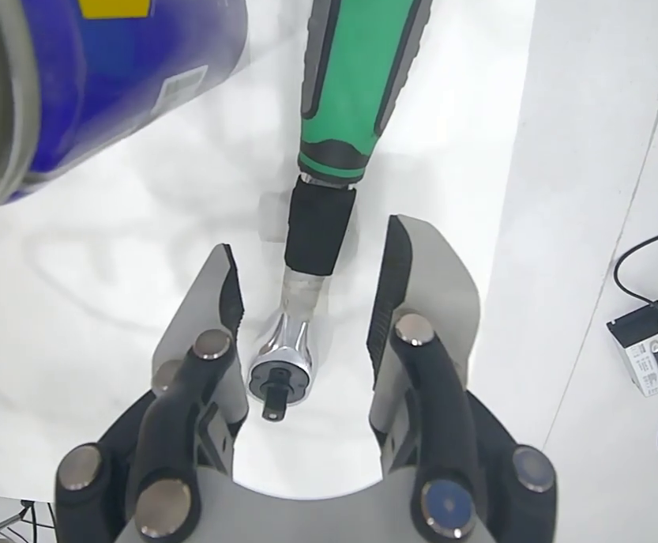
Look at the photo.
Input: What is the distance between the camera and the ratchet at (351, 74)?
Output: 9.1 cm
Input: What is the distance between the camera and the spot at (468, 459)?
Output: 6.6 cm
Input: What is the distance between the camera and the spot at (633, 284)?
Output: 84.8 cm
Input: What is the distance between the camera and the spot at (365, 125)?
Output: 9.9 cm
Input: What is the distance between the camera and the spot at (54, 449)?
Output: 26.4 cm
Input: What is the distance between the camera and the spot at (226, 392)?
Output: 8.3 cm
